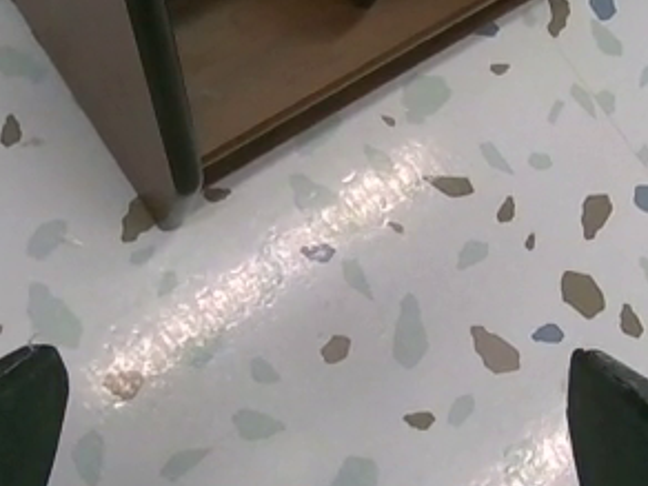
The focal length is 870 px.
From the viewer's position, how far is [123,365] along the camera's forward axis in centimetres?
26.1

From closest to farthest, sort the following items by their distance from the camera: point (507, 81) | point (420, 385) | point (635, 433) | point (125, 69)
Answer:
point (635, 433) < point (125, 69) < point (420, 385) < point (507, 81)

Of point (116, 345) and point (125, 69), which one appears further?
point (116, 345)

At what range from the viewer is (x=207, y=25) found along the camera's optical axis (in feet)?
0.786

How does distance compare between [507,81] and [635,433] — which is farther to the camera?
[507,81]

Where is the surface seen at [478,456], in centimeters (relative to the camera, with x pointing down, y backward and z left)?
(6.9, -28.0, -5.0)

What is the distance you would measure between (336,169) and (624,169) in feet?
0.369

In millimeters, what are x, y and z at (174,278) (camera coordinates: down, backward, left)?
(11, -270, 46)

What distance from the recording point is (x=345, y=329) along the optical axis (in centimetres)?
28.0

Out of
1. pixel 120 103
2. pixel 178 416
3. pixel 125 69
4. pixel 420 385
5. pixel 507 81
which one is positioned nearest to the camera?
pixel 125 69

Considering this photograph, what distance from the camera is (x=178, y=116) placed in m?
0.208

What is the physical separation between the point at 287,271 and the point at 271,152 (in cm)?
4.1

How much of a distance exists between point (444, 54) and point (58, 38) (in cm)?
13.6

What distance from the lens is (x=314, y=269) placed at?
0.282 meters

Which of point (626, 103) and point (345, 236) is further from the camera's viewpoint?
point (626, 103)

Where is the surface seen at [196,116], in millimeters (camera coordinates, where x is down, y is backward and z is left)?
(-34, -236, 34)

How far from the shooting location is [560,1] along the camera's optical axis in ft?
1.086

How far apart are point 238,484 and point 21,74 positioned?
144 mm

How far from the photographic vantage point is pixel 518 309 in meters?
0.296

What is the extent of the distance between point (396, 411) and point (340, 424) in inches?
0.74

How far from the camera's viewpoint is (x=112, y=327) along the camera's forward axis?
10.32 inches

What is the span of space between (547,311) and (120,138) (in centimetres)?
15.4

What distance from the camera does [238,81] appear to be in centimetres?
24.1
